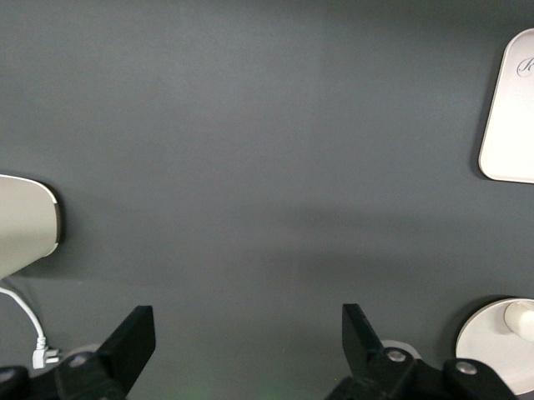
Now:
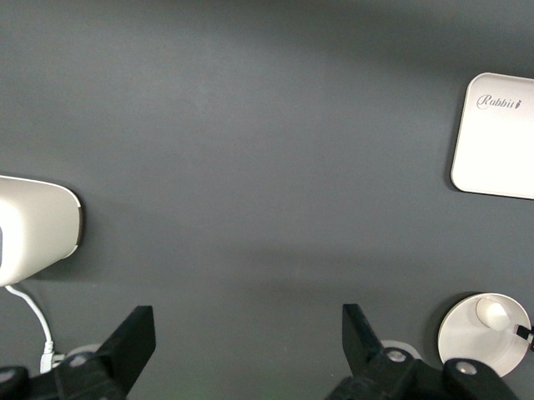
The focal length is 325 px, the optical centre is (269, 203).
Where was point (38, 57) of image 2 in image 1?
out of view
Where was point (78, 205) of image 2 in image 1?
[54, 201]
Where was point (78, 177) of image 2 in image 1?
[53, 170]
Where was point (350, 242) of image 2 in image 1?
[354, 239]
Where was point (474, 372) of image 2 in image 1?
on the gripper
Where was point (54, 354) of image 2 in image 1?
[47, 350]
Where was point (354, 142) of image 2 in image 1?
[359, 124]
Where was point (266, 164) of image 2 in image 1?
[256, 152]
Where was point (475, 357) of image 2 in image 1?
[501, 367]
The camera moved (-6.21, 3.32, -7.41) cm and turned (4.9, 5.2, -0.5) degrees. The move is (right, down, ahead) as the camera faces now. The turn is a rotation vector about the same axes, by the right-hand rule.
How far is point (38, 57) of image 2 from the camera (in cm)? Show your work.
Same point in image 1: out of view, so can't triangulate
Estimated depth ≈ 53.5 cm
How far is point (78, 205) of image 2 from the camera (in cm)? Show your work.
Same point in image 1: (54, 201)
Lens distortion: small
Without the rotation = (54, 201) rotated by (-4.9, -5.2, 0.5) degrees = (8, 228)
Disparity in x = 8 - 78 = -70 px
Pixels from centre = 8 - 269 = -261 px
Depth = (focal length · move right - pixels from centre · move ahead) / disparity = (325 · (-6.21) - (-261) · (-7.41)) / (-70) = (-2018.25 - 1934.01) / (-70) = -3952.26 / (-70) = 56.5 cm
